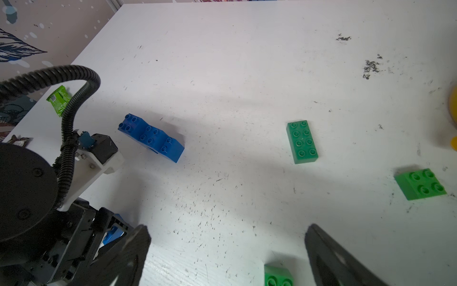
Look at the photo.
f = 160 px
how far is the blue lego assembly at 150,136 in front of gripper along the direction its pointing
Answer in cm. Answer in a sentence.
Moving straight along its axis, the tool tip reaches the level of the blue lego assembly at 150,136 after 18.0 centimeters.
left or right for the blue lego assembly at 150,136
Answer in a sentence.
Horizontally, the blue lego assembly at 150,136 is offset from the gripper to the left.
